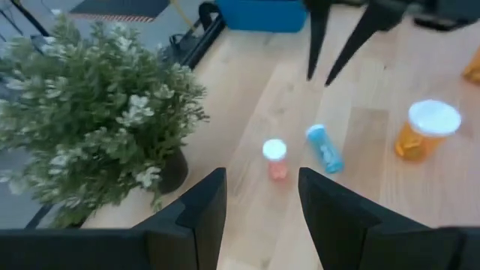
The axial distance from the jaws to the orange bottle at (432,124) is 137 millimeters.
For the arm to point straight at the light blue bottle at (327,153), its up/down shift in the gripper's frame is 66 millimeters down.
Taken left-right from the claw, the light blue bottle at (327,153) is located 95 millimeters to the right.
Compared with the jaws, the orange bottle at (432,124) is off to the right.
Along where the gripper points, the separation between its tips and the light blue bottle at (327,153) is 179 millimeters.
